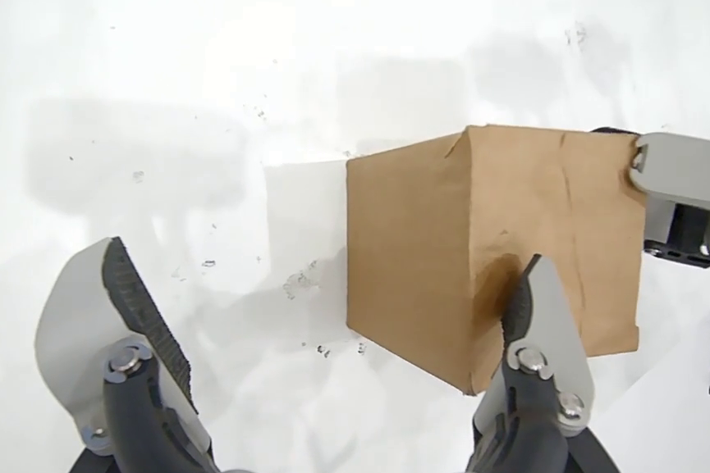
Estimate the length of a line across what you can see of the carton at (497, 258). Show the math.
Actual span: about 11.4 cm
Endpoints: (347, 260), (640, 258)
Span in the image = sqrt((640 - 347)^2 + (260 - 258)^2) = 293 px
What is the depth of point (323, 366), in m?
0.182
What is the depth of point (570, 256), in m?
0.137
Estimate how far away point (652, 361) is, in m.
0.342
